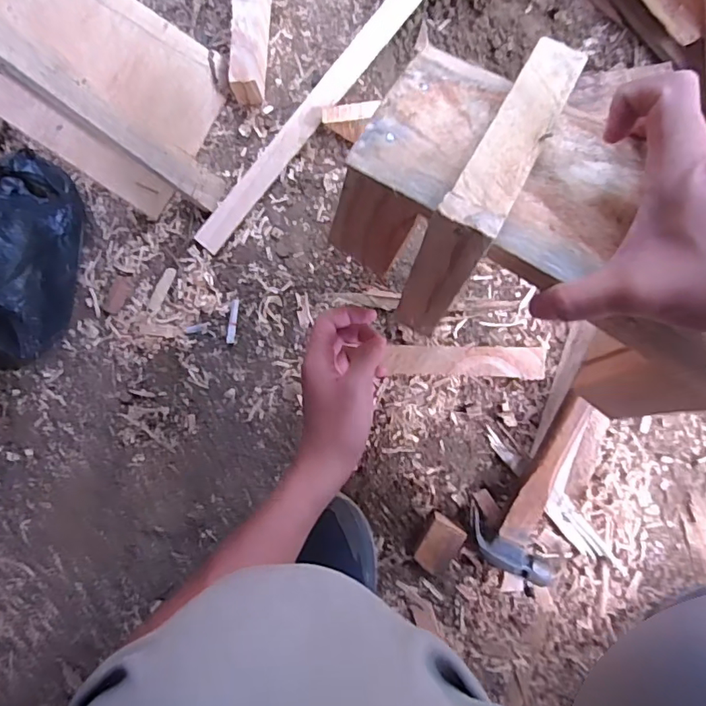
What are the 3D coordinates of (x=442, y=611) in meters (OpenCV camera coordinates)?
(0.088, 0.261, 0.552)

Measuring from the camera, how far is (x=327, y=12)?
1.789 feet

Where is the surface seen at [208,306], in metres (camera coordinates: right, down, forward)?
(-0.158, -0.051, 0.558)

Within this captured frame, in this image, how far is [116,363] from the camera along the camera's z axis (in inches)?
22.09

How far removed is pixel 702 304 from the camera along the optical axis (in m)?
0.26

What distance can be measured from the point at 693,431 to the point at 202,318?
0.51m

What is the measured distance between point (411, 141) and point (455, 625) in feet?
1.55

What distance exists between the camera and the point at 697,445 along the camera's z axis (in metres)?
0.55

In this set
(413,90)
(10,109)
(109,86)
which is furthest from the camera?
(109,86)

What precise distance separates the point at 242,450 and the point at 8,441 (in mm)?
266

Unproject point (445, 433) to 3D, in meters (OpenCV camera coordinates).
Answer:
(0.093, 0.082, 0.550)

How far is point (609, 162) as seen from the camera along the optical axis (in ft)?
1.05

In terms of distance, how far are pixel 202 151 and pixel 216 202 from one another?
0.06 meters

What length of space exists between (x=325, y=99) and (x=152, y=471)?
43.1cm

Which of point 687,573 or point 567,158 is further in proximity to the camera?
point 687,573

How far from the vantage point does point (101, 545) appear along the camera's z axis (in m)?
0.57

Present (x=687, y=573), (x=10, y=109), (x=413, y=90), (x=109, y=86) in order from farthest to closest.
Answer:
(x=687, y=573) > (x=109, y=86) > (x=10, y=109) > (x=413, y=90)

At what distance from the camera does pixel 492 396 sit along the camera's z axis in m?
0.55

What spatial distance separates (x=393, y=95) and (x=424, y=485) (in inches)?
14.69

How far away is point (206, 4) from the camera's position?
1.820ft

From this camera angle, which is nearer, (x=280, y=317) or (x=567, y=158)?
(x=567, y=158)

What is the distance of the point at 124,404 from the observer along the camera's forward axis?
1.832 ft

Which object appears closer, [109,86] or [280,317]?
[109,86]
